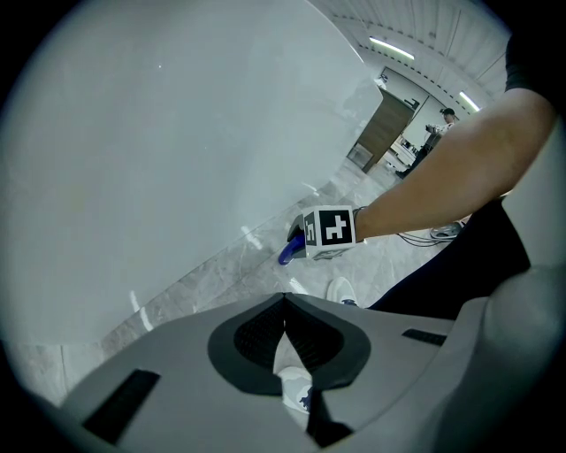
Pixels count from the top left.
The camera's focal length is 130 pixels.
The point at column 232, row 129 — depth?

The camera is 15.1 cm from the point at column 232, row 129.

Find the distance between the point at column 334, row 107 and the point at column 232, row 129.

It comes to 27.7 cm.

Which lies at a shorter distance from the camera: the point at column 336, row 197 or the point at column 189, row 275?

The point at column 189, row 275, it seems.

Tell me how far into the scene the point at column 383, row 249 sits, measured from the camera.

Approximately 67.0 cm.

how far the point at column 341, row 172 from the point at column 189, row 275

Around 115.9 cm.

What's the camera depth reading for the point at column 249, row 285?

Approximately 39.1 cm.

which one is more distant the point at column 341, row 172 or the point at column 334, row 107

That's the point at column 341, row 172.

